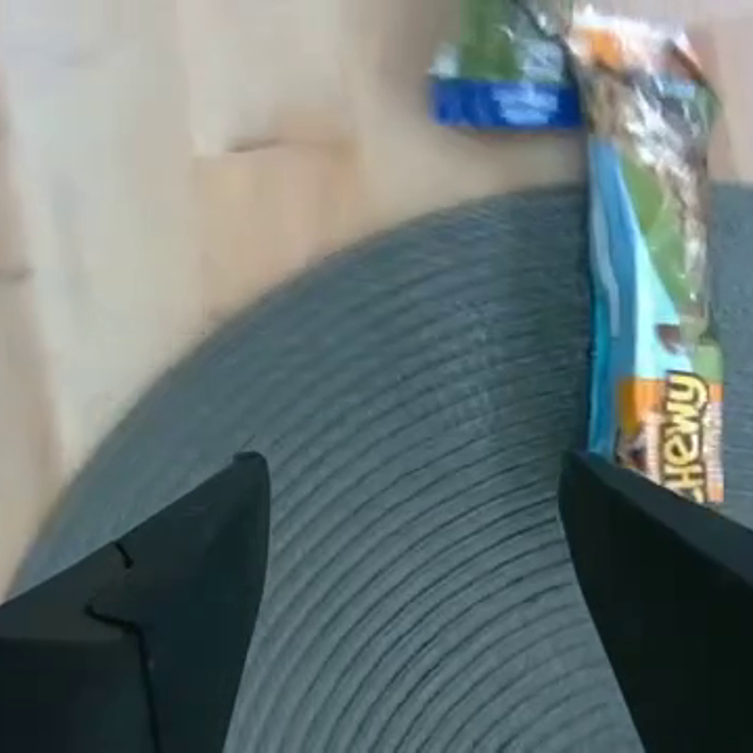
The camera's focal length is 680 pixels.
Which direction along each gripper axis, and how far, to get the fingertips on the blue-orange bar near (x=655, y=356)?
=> Right: 56mm, up: 4mm, forward: 55mm
